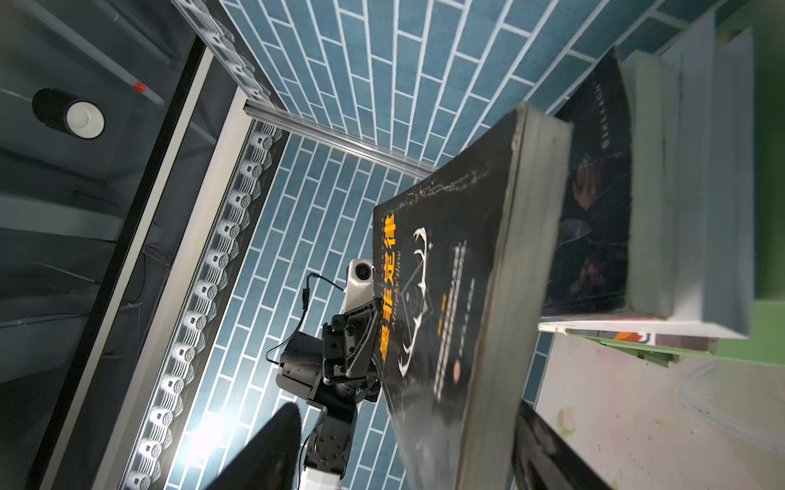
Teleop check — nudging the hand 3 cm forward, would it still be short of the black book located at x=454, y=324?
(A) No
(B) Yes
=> (A)
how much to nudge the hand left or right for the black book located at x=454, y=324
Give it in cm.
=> 2.0 cm to the right.
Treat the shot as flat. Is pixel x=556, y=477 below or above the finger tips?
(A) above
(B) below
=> (B)
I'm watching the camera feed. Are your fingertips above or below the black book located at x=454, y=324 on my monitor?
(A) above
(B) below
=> (B)
